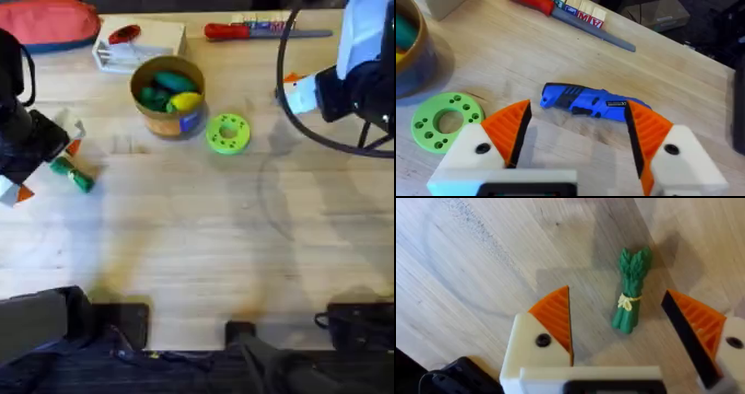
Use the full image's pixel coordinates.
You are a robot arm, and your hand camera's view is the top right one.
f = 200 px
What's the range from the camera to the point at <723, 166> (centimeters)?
~41 cm
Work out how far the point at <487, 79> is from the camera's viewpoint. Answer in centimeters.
~34 cm
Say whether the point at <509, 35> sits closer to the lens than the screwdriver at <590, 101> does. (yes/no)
no
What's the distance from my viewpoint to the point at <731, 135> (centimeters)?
~44 cm
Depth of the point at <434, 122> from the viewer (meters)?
~0.28 m
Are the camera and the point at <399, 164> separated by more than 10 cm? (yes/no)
yes
